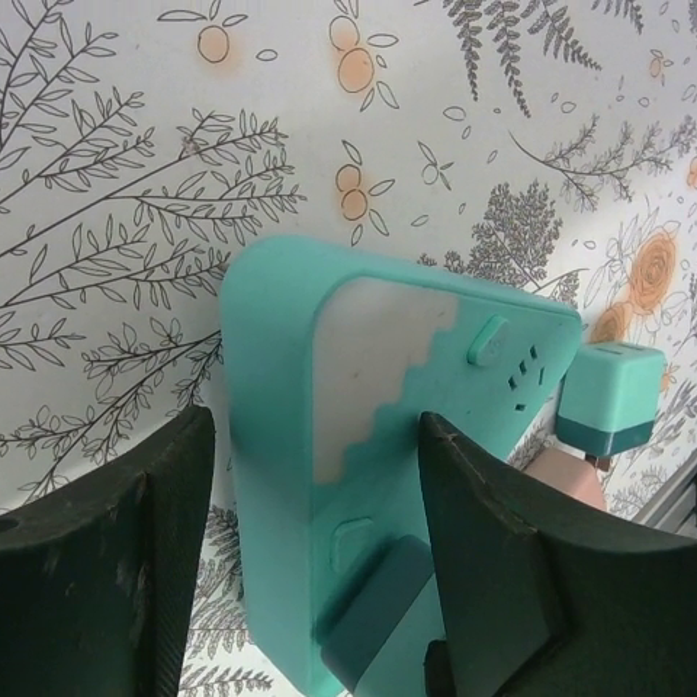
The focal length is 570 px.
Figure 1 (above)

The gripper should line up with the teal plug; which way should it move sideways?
right
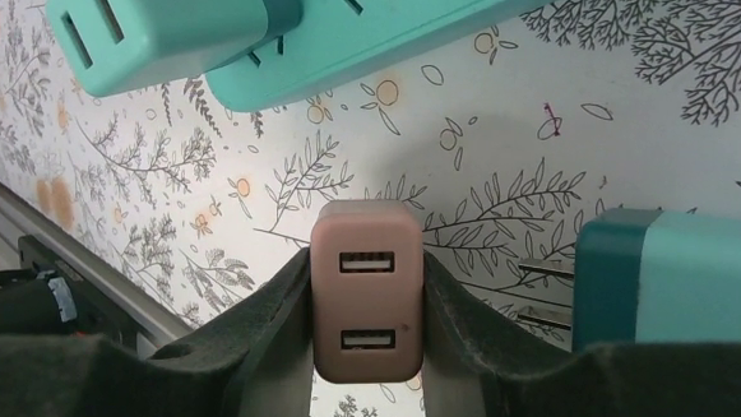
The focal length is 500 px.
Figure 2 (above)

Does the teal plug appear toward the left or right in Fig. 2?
left
